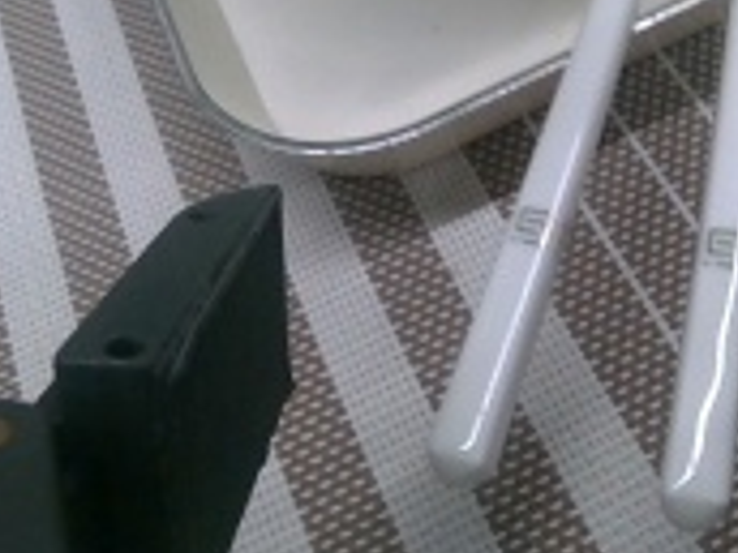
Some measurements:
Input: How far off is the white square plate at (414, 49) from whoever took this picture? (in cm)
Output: 16.1 centimeters
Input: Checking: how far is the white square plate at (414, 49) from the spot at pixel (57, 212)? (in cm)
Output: 6.8 centimeters
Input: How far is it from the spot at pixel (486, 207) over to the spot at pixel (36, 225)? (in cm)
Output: 7.9 centimeters
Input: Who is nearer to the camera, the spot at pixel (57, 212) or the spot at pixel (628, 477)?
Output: the spot at pixel (628, 477)
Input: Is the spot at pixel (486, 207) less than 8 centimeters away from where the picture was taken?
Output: no
